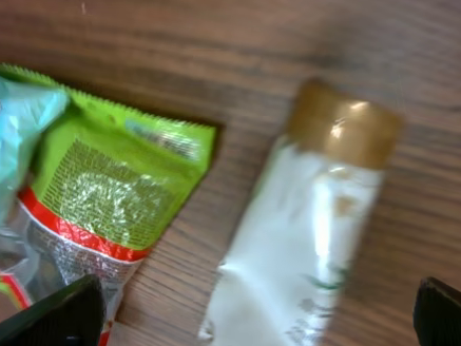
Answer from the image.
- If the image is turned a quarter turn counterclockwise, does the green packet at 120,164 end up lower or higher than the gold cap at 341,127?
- lower
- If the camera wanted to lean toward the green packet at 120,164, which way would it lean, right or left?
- left
